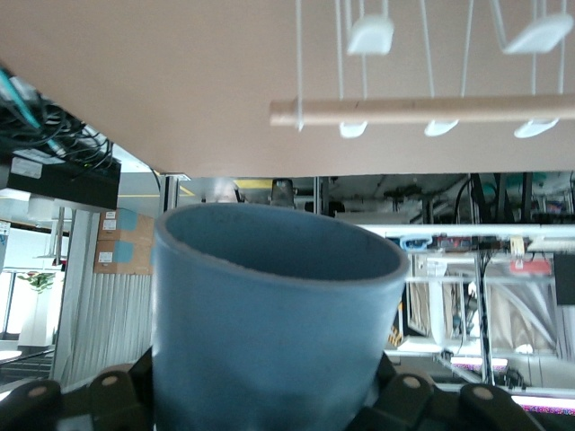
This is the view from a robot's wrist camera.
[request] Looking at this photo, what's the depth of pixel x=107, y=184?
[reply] 81.3 centimeters
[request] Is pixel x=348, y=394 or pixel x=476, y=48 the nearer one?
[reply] Pixel x=348, y=394
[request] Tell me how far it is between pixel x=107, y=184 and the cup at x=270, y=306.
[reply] 85.8 centimeters
